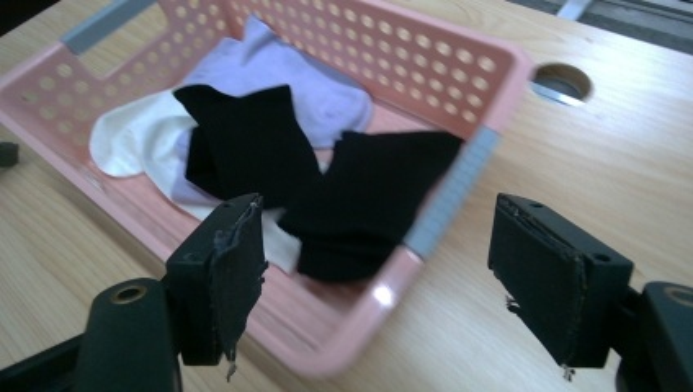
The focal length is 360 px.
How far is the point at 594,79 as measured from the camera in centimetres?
29.9

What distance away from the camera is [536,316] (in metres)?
0.079

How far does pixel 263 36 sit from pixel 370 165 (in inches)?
6.88

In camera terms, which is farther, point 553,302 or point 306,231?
point 306,231

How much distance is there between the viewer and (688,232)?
22.9 cm

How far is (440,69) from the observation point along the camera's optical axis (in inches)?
9.81

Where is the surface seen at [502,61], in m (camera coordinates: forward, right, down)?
(0.215, 0.095, -0.082)

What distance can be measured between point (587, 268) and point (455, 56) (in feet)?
0.654

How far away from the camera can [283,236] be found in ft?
0.812

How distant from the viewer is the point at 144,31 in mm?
389

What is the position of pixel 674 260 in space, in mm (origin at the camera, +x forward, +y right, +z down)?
(222, 206, 41)

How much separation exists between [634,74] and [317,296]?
318 mm

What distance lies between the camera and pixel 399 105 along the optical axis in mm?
296

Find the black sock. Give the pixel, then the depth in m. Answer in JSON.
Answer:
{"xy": [368, 200], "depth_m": 0.223}

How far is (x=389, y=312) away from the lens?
22.2 centimetres

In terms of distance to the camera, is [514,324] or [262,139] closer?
[514,324]

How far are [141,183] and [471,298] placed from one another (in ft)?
0.861

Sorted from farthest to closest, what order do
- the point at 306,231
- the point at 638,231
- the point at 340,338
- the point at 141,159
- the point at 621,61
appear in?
the point at 621,61, the point at 141,159, the point at 638,231, the point at 306,231, the point at 340,338
